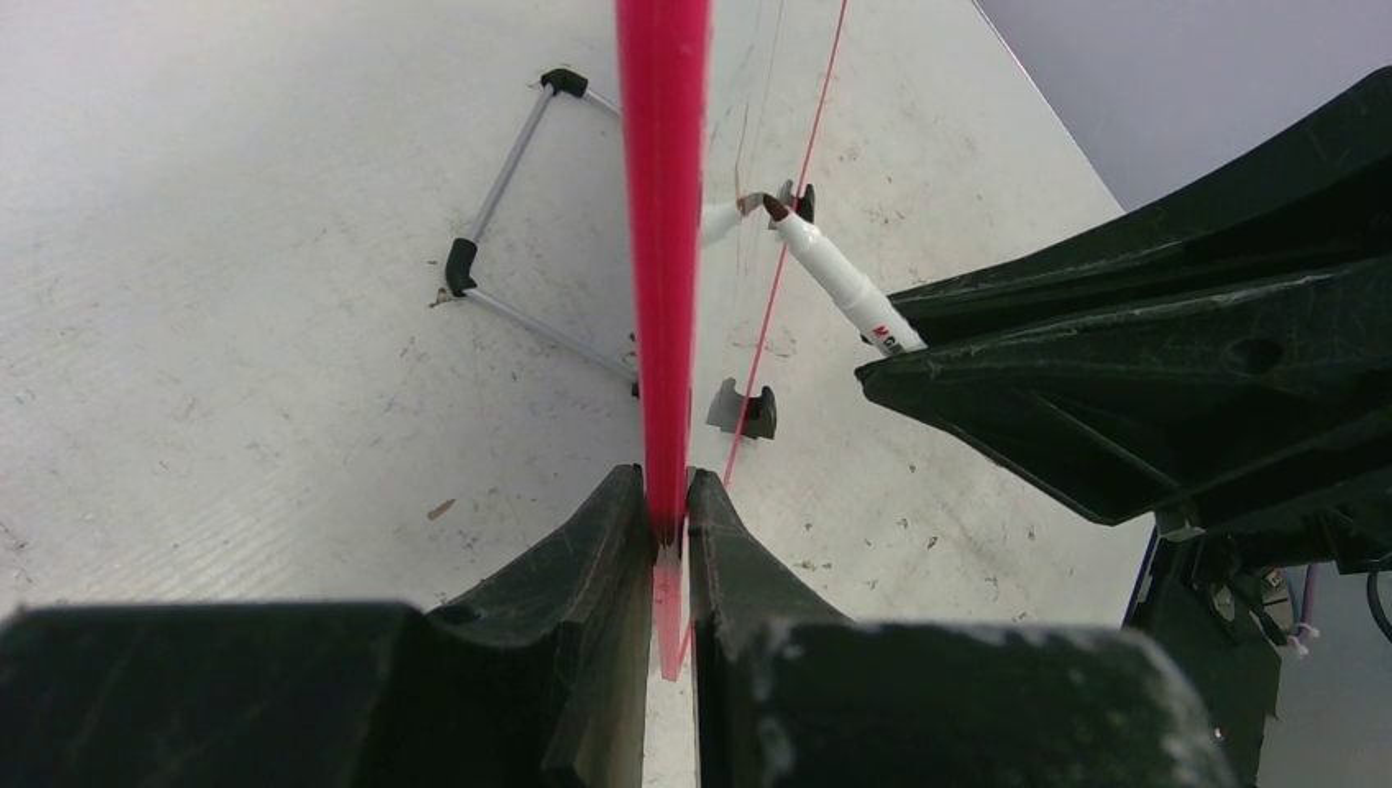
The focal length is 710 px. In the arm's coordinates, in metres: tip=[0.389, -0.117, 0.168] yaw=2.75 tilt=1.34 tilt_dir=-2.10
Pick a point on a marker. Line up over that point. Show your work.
Marker: pixel (867, 307)
Where the gripper would land: (470, 589)
Error right in the picture ~ 0.041 m
Error up in the picture ~ 0.045 m
Picture right, in the arm's axes = (cos(yaw), sin(yaw)) = (cos(2.75), sin(2.75)) = (-0.924, 0.382)
Picture up, in the arm's axes = (-sin(yaw), cos(yaw)) = (-0.382, -0.924)
Move = error right * picture right + error up * picture up = 0.041 * (-0.924, 0.382) + 0.045 * (-0.382, -0.924) = (-0.055, -0.026) m
Target = tip + move = (0.389, -0.117) + (-0.055, -0.026) = (0.334, -0.143) m
Length of the move = sqrt((-0.055)**2 + (-0.026)**2) = 0.061 m
Lined up already (within 0.02 m)? 0.061 >= 0.02, so no
